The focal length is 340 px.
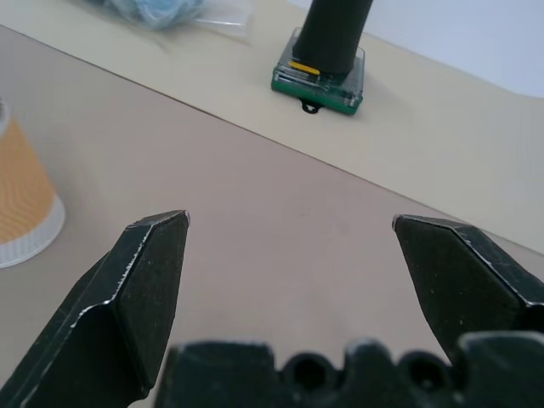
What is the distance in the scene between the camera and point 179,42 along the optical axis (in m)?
0.451

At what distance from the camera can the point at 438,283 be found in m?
0.080

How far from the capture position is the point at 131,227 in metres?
0.076

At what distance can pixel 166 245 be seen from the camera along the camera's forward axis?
0.080m

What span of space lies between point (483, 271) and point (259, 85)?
0.403 metres

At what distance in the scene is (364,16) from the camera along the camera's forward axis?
400mm

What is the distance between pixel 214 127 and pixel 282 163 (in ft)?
0.266

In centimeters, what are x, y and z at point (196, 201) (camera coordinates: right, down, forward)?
(-5.8, -0.3, 27.4)

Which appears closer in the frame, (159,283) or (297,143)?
(159,283)

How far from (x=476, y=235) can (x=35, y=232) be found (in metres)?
0.233

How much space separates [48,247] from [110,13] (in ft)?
1.281

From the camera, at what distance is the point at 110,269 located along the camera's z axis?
6.3 cm

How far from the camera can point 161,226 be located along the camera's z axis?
0.079 metres

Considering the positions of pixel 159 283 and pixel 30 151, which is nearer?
pixel 159 283

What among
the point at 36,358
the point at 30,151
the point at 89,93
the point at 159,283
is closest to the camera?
the point at 36,358

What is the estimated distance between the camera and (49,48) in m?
0.374

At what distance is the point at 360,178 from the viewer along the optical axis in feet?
1.147

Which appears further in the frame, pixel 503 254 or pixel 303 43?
pixel 303 43

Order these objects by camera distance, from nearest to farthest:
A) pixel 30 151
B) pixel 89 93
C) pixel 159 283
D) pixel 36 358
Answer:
1. pixel 36 358
2. pixel 159 283
3. pixel 30 151
4. pixel 89 93

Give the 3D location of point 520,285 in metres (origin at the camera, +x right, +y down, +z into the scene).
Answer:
(0.046, 0.015, 0.061)

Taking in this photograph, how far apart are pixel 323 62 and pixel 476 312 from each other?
1.290 feet

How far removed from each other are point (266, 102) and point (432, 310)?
359 mm

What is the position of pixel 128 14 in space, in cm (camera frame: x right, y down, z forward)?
(-17.4, -23.7, 41.2)
